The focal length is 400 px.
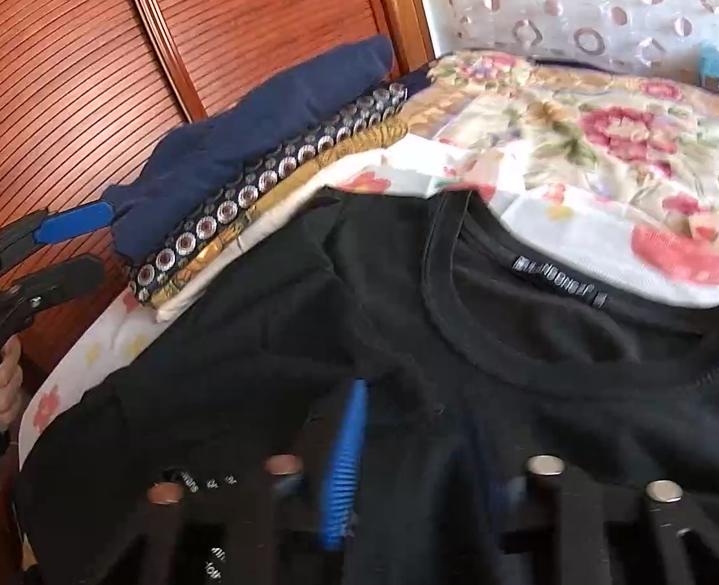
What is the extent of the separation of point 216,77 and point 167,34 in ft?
0.566

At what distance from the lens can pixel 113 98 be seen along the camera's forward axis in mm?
665

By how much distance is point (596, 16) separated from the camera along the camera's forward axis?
1.261 m

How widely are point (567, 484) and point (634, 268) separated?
193 millimetres

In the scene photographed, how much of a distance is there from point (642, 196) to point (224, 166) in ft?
2.184

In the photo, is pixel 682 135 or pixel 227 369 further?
pixel 682 135

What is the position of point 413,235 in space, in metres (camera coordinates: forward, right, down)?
(0.286, 0.038, -0.041)

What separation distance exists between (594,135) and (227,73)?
0.865 meters

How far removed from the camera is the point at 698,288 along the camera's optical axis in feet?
0.571

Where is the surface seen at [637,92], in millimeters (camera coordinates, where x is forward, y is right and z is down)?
(823, 752, -568)

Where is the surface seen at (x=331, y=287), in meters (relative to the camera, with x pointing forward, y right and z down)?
(0.263, -0.018, -0.003)

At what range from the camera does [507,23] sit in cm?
160.8

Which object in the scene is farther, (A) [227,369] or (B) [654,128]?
(B) [654,128]

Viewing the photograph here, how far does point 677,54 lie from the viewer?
3.607 ft

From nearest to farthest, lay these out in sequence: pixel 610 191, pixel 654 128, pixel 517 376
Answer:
1. pixel 517 376
2. pixel 610 191
3. pixel 654 128

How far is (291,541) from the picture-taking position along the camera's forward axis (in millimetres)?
65

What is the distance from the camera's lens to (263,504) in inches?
2.73

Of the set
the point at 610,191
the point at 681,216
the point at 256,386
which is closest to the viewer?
the point at 256,386

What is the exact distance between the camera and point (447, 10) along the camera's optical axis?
1.781 m

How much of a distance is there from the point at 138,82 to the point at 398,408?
34.46 inches

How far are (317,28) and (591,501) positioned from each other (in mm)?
1194

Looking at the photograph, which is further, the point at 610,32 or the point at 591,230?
the point at 610,32

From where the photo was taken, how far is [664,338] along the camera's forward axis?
16.4 centimetres
